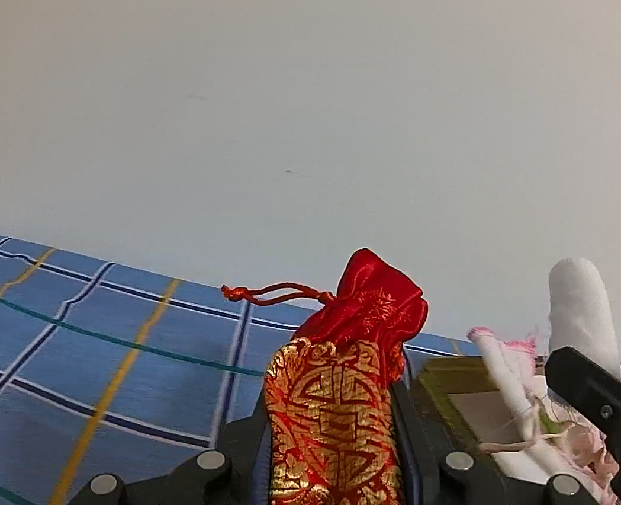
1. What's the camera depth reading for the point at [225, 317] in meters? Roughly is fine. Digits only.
0.32
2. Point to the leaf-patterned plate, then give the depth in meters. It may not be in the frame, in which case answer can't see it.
can't see it
